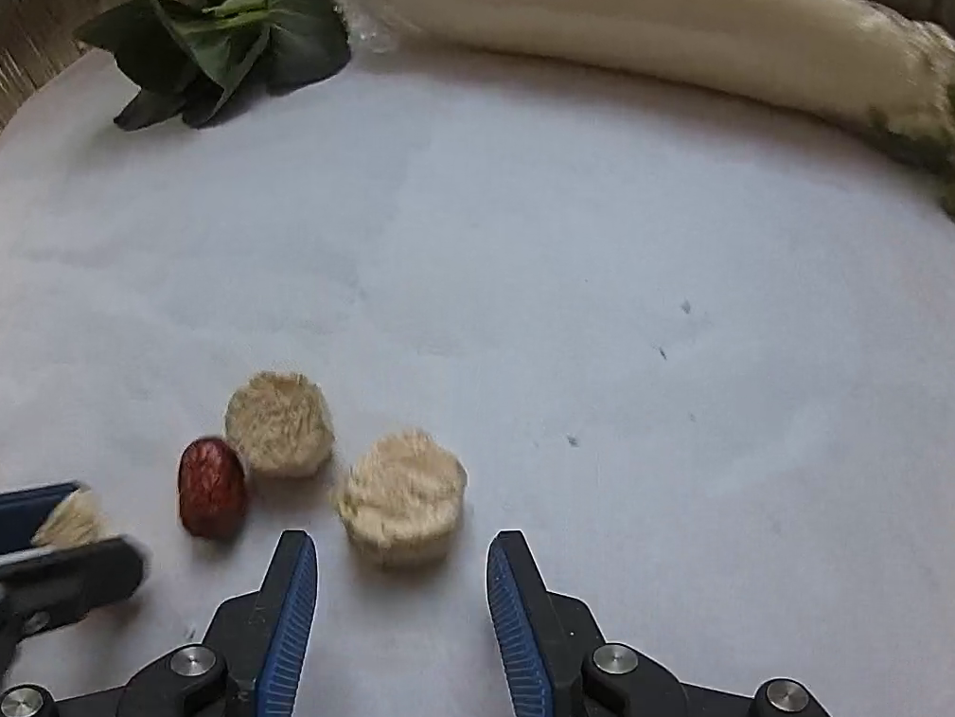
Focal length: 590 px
Prompt: If a cloth is pulled across the picture starting from the right edge, which gets covered first: the red fruit located at (210, 475) or the long white radish located at (673, 8)?
Response: The long white radish

Prompt: Which has less clearance from the photo's top edge, the long white radish located at (673, 8) or the red fruit located at (210, 475)?
Response: The long white radish

Prompt: Which side of the long white radish located at (673, 8), left or right in the camera view, faces away from the red fruit located at (210, 475)?
Response: Right

